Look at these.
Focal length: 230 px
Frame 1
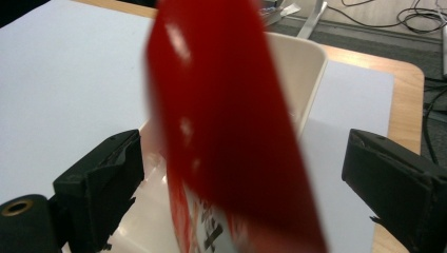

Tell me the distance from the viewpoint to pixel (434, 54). 1186 millimetres
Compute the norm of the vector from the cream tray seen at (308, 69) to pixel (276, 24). 1348 millimetres
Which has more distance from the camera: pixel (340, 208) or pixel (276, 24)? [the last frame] pixel (276, 24)
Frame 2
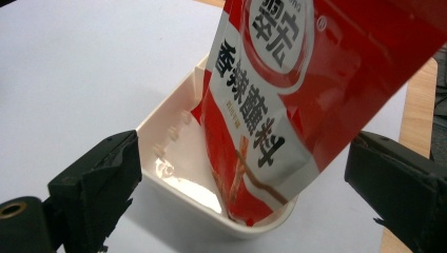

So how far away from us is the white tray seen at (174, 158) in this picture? 247 millimetres
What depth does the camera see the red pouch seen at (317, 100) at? 100 millimetres
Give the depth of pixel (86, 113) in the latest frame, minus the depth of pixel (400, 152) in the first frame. 218 millimetres
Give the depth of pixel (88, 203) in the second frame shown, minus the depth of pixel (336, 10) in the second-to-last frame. -1390 millimetres
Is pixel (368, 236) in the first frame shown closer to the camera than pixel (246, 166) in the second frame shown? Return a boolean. false
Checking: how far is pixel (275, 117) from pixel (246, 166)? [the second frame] 45 millimetres
